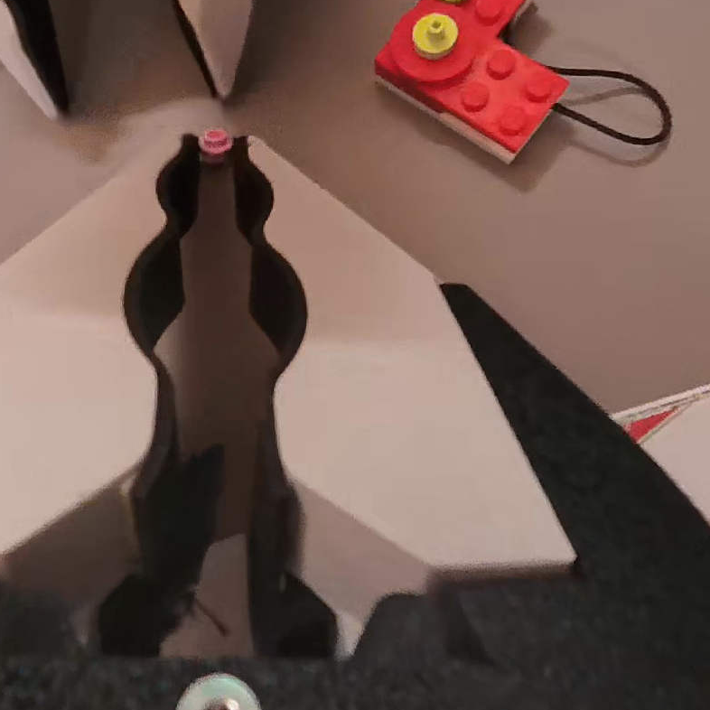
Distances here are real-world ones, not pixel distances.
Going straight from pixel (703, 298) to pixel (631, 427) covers 1.0 inches.
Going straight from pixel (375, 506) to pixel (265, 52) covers 4.4 inches.
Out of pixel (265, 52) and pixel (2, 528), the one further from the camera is pixel (265, 52).
